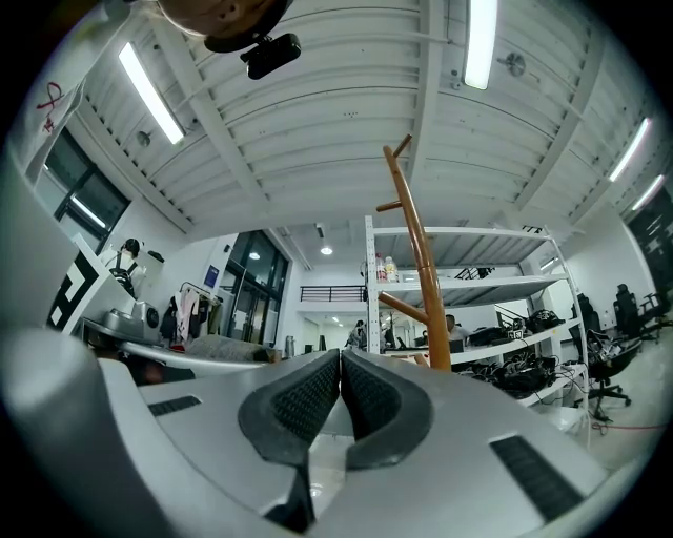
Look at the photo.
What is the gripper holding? The gripper isn't holding anything.
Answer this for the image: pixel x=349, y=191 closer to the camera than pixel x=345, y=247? yes
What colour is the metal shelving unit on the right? White
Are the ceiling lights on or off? The ceiling lights are on.
